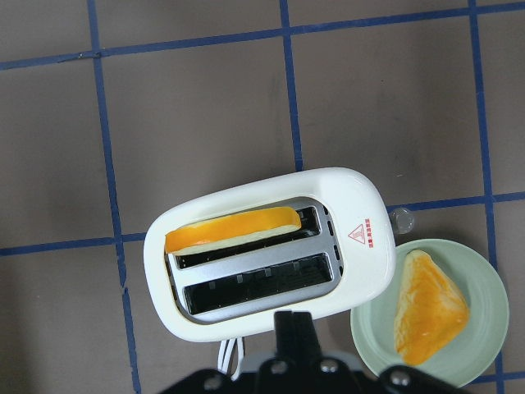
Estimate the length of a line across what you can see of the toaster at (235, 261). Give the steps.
Real span ≈ 21.6 cm
Opposite edges: (147, 284), (389, 224)
Span in pixels = √((389 − 147)² + (284 − 224)²) = 249 px
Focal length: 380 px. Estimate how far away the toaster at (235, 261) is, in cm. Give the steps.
Distance = focal length × real span / span in pixels = 380 × 21.6 / 249 = 33.0 cm
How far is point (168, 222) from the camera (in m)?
0.332
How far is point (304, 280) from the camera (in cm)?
34.3
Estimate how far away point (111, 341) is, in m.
0.503
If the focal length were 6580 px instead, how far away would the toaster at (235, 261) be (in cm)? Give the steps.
Distance = focal length × real span / span in pixels = 6580 × 21.6 / 249 = 570.8 cm
